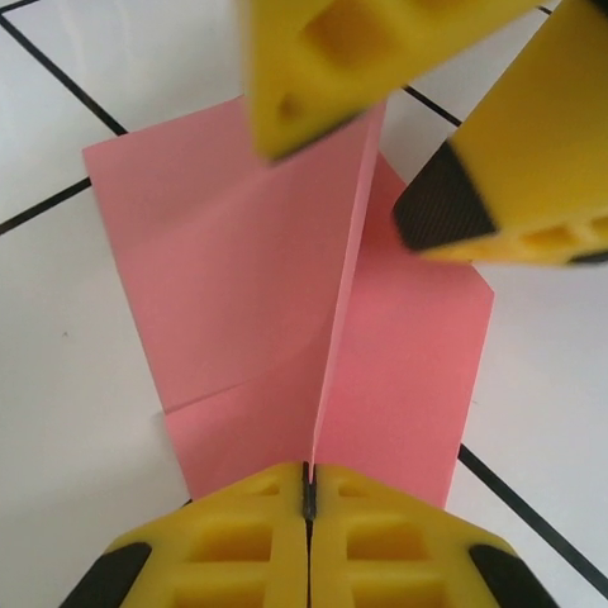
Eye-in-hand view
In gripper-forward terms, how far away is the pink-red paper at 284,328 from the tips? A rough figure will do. Around 5cm to go.
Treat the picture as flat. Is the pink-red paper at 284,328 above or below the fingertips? In the picture, the pink-red paper at 284,328 is above the fingertips.
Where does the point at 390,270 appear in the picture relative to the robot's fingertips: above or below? The point at 390,270 appears above the robot's fingertips in the picture.
